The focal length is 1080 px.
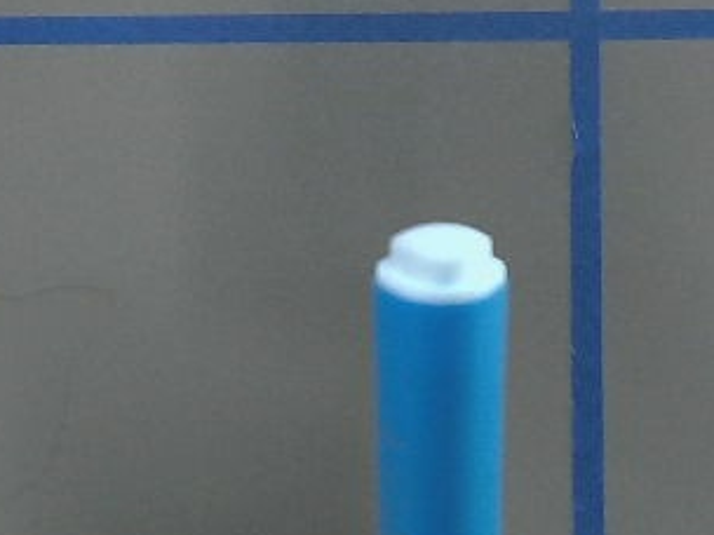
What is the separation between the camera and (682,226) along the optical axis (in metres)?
0.354

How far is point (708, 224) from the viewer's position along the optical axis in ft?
1.161

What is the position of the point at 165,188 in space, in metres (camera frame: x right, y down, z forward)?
(-0.064, -0.026, 0.363)

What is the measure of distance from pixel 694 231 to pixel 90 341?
0.660 ft

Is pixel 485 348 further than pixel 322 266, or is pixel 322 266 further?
pixel 322 266

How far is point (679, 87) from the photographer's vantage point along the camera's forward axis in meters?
0.359

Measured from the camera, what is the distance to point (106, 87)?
367 mm

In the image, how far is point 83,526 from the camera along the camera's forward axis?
1.155ft

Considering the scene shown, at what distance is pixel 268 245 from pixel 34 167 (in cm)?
8.5

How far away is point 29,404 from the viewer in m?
0.357

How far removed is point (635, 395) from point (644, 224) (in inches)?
2.19

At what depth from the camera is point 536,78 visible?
1.185 feet

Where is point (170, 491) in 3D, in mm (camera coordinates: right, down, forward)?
(-60, 72, 352)

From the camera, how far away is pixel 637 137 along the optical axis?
0.358 m

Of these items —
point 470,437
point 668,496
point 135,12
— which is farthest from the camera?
point 135,12

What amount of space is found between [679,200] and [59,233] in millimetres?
206

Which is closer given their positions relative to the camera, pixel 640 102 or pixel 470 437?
pixel 470 437

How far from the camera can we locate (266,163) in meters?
0.362

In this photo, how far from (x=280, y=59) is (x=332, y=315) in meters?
0.089

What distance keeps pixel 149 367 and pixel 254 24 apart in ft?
0.397

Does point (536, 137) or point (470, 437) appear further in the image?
point (536, 137)

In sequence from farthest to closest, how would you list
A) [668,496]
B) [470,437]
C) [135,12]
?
[135,12], [668,496], [470,437]

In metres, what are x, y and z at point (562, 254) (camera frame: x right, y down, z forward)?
(0.067, -0.004, 0.355)
